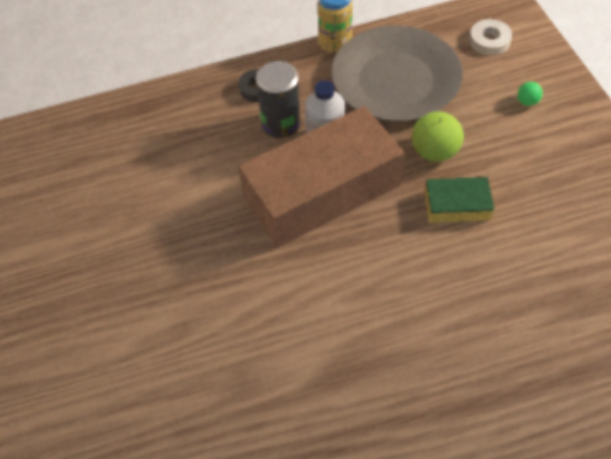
<question>Quick one: depth of the sponge @ (459, 199), in inches? Leave out the unit.</question>
<answer>47.0</answer>
<question>dist the spot at pixel (449, 148) to the jar @ (335, 17), in inches? Leave out the unit.</question>
<answer>12.2</answer>
<question>How far off is the spot at pixel (474, 199) from whoever took this picture, in inches? Leave out the unit.</question>
<answer>47.0</answer>
<question>At what distance from the camera does the jar @ (335, 17) appear, in inches? Leave out the unit.</question>
<answer>52.3</answer>
<question>Give the depth of the spot at pixel (376, 153) relative to the camera. I need it in inches. Leave out the unit.</question>
<answer>46.3</answer>
